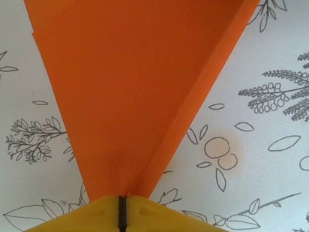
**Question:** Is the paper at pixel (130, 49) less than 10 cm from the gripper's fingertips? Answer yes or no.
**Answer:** Yes

